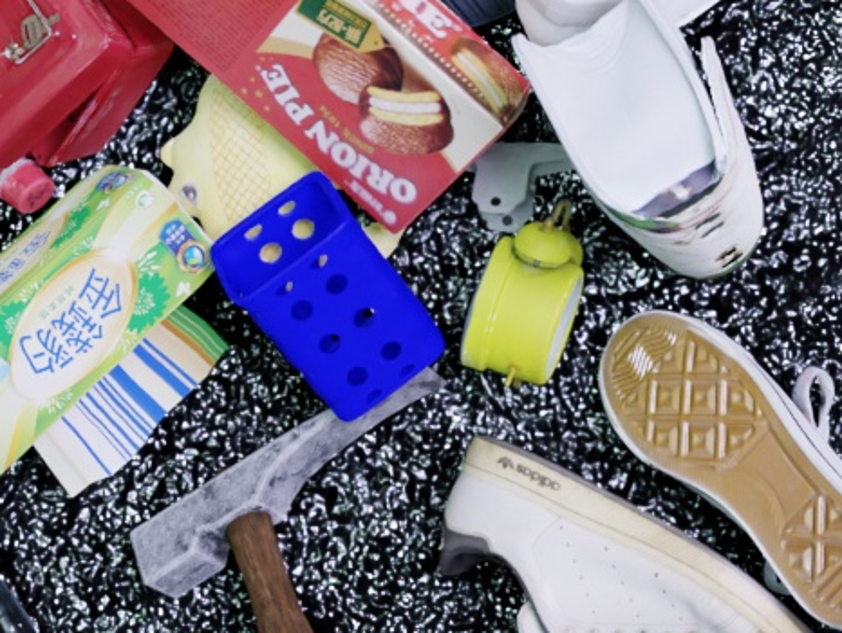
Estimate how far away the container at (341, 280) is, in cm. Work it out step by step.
Edge pixels: (256, 209), (394, 392)
Physical size ~ 13.7 cm
Apparent size = sqrt((394 - 256)**2 + (392 - 209)**2) = 229 px
Focal length ~ 1660 px
Distance = focal length * physical size / apparent size = 1660 * 13.7 / 229 = 99.3 cm
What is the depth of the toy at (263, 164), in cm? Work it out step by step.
Edge pixels: (203, 87), (393, 253)
Physical size ~ 16.1 cm
Apparent size = sqrt((393 - 203)**2 + (253 - 87)**2) = 252 px
Distance = focal length * physical size / apparent size = 1660 * 16.1 / 252 = 106.1 cm
